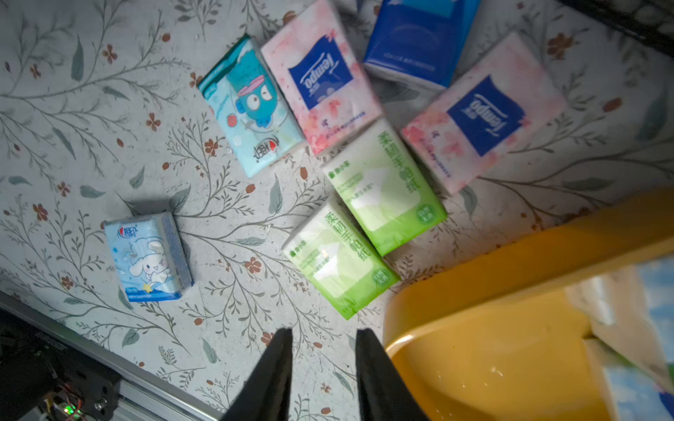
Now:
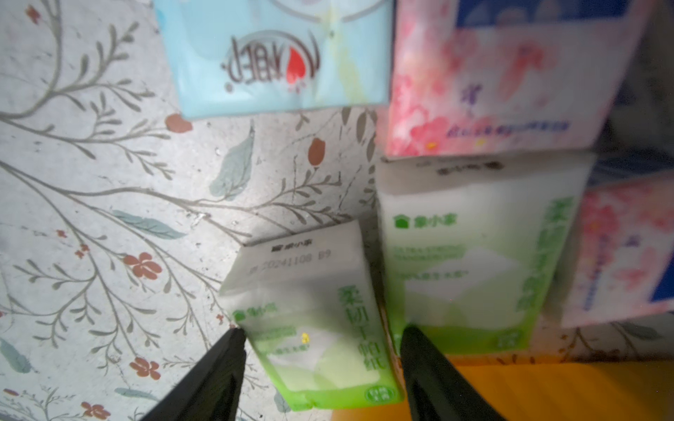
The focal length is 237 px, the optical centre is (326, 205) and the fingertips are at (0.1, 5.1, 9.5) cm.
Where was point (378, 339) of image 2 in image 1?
[356, 237]
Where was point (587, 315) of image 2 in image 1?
[453, 179]
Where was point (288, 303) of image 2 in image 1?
[309, 236]
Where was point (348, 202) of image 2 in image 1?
[327, 189]
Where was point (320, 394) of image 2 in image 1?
[350, 291]
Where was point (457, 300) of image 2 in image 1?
[380, 201]
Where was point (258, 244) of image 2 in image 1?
[297, 229]
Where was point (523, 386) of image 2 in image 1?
[497, 256]
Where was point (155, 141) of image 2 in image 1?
[244, 200]
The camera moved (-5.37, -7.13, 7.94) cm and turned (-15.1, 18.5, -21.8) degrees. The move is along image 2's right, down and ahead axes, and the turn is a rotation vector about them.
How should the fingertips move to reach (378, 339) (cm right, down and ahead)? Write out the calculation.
Match in image 1: (356, 237)
Lens distortion: small
Without the rotation = (356, 237) rotated by (15.1, -18.5, 21.8) degrees = (278, 169)
Parallax in y = 169 - 339 = -170 px
Pixels from centre = 169 - 205 = -36 px
Depth = (focal length * move down - pixels from centre * move ahead) / parallax = (237 * (-7.13) - (-36) * 7.94) / (-170) = (-1689.81 - (-285.84)) / (-170) = -1403.97 / (-170) = 8.3 cm
Right of the camera ~ 1.8 cm
Down from the camera ~ 4.3 cm
Offset = (right, down, depth) - fingertips = (1.8, 4.3, 8.3) - (0.1, 5.1, 9.5) = (1.7, -0.8, -1.2) cm
If I closed now, would that point be between the fingertips? maybe
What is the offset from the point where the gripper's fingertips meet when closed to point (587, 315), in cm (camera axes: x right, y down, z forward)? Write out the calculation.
Match in image 1: (453, 179)
Lens distortion: small
Without the rotation = (453, 179) rotated by (15.1, -18.5, 21.8) degrees = (382, 153)
Parallax in x = 382 - 587 = -205 px
Pixels from centre = 382 - 326 = 56 px
Depth = (focal length * move right - pixels from centre * move ahead) / parallax = (237 * (-5.37) - 56 * 7.94) / (-205) = (-1272.69 - 444.64) / (-205) = -1717.33 / (-205) = 8.4 cm
Right of the camera ~ 9.3 cm
Down from the camera ~ 3.6 cm
Offset = (right, down, depth) - fingertips = (9.3, 3.6, 8.4) - (0.1, 5.1, 9.5) = (9.2, -1.5, -1.1) cm
If I closed now, would that point be between the fingertips? no
